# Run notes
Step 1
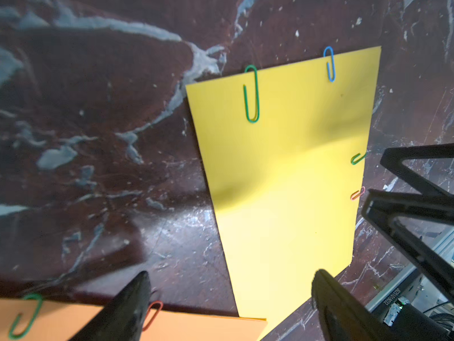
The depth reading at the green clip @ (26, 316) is 85 millimeters.
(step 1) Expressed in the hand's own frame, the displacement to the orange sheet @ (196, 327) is 26 millimeters left, 68 millimeters down and 12 millimeters forward.
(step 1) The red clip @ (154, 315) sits 62 millimeters from the gripper's fingertips.
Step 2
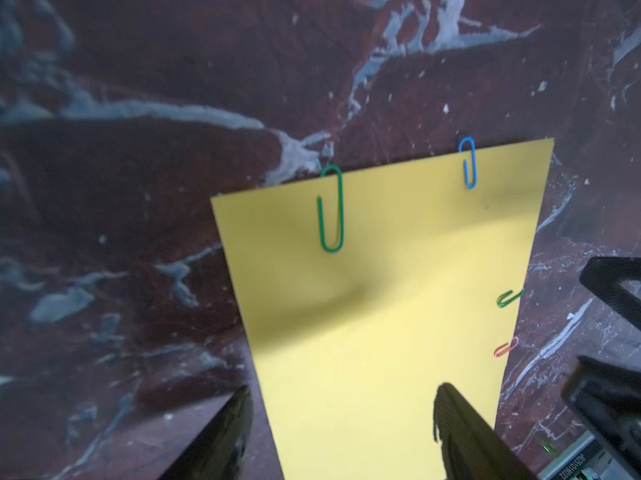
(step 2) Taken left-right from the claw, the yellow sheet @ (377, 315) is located 14 millimeters right.
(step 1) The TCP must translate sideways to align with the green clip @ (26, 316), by 93 millimeters left.
